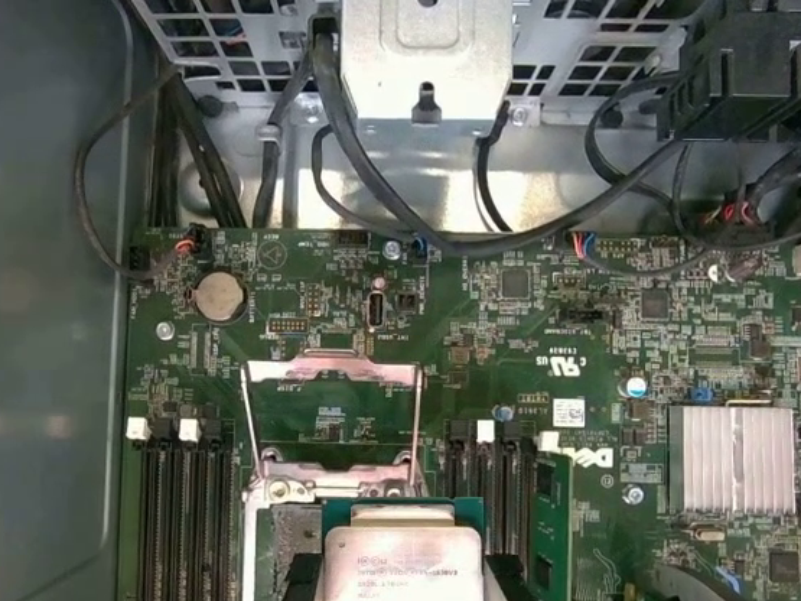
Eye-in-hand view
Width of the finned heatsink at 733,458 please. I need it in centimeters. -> around 4.7 centimeters
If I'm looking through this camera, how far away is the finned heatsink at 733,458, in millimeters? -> around 223 millimeters
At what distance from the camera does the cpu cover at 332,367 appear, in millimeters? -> around 234 millimeters
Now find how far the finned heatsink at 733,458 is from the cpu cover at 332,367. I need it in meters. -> around 0.163 meters
